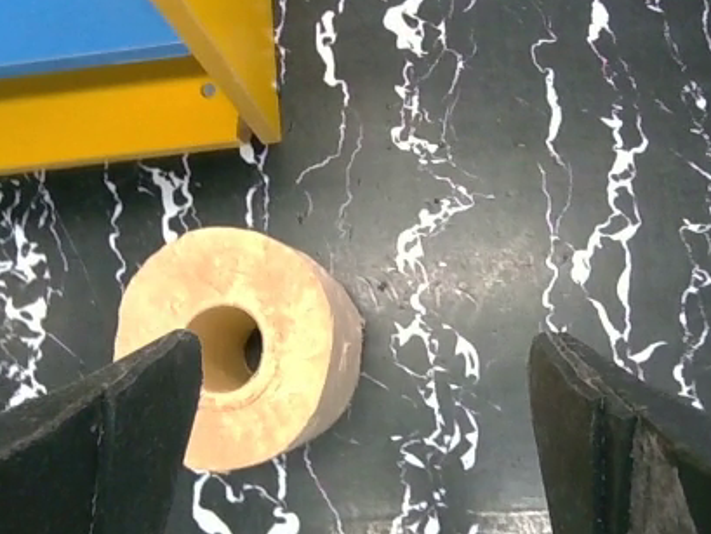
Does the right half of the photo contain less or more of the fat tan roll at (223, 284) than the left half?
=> Less.
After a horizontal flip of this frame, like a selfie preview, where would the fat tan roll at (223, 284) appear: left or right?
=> Right.
